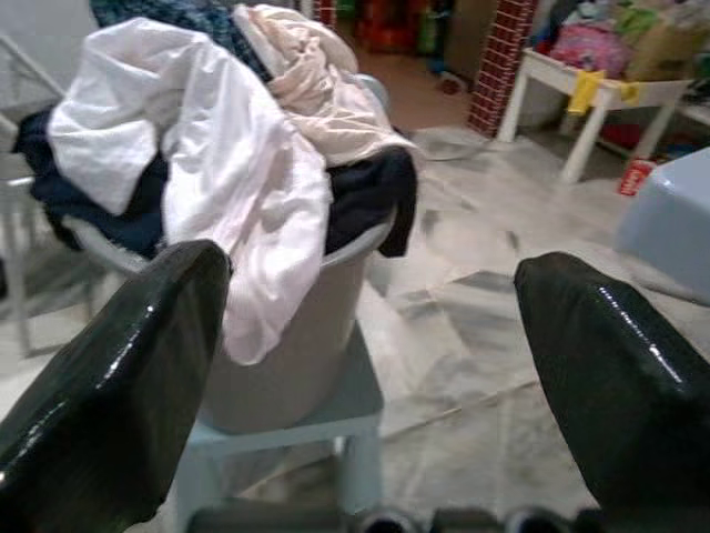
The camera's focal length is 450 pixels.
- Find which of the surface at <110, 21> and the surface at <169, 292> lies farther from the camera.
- the surface at <110, 21>
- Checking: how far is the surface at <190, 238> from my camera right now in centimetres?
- 36.7 cm
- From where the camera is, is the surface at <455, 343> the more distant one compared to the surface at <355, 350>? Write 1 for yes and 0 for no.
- 1
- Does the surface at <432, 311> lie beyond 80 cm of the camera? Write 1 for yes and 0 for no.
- 1
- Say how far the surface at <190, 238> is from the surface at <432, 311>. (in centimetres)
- 94.7 cm
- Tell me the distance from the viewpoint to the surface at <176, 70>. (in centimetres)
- 43.2 cm
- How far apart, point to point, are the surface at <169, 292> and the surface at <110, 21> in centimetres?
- 58.4 cm
